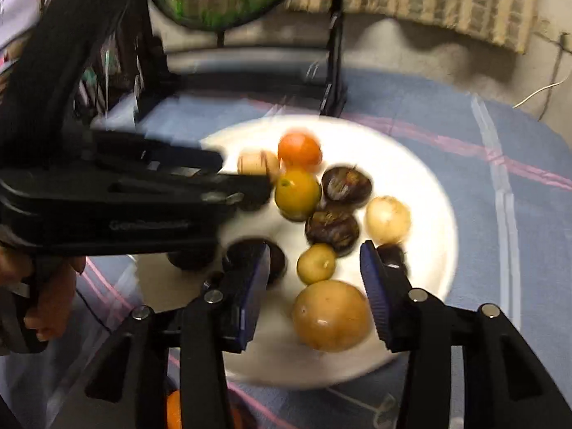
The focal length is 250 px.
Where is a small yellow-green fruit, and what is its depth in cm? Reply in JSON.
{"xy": [316, 264], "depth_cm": 15.7}
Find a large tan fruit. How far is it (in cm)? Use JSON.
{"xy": [331, 316], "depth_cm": 12.4}
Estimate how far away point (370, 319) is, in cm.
13.0
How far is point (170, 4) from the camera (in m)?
0.269
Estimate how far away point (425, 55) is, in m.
0.768
